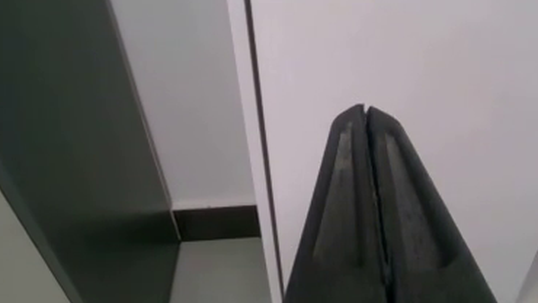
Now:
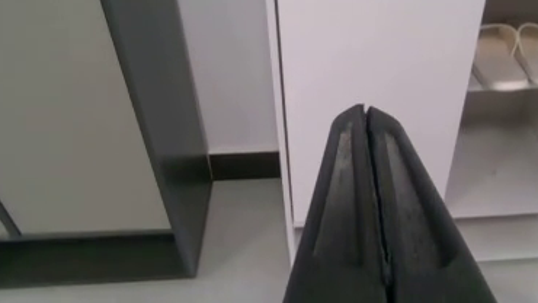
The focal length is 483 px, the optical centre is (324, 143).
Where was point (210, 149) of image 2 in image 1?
[173, 203]
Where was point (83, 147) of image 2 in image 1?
out of view
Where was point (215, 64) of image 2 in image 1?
[173, 94]
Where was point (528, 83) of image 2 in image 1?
out of view
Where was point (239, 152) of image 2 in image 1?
[213, 207]
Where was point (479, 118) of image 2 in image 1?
out of view
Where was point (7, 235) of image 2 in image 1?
out of view
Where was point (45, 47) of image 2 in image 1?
out of view
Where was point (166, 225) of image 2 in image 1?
out of view
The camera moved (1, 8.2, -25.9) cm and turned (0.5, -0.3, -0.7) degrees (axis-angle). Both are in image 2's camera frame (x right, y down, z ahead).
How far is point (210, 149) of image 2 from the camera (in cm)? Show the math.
Same point in image 1: (173, 203)
Lens distortion: small
Corrected for the turn = (173, 203) rotated by (-0.5, 0.3, 0.7) degrees = (175, 205)
Parallax in y = 205 − 149 = 56 px
Pixels from centre = 205 − 143 = 62 px
Depth = (focal length × move down − pixels from centre × move ahead) ÷ parallax = (483 × 8.2 − 62 × (-25.9)) ÷ 56 = (3960.6 − (-1605.8)) ÷ 56 = 5566.4 ÷ 56 = 99.4 cm
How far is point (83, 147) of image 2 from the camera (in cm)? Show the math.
Same point in image 1: out of view, so can't triangulate
Estimated depth ≈ 63.5 cm
